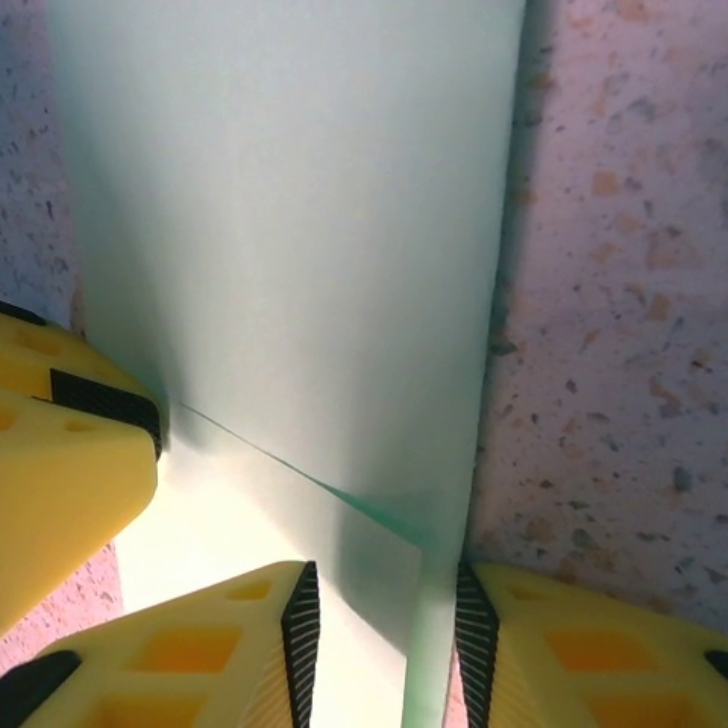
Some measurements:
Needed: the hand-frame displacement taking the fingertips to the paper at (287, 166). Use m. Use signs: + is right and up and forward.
[-0.015, +0.061, +0.023]

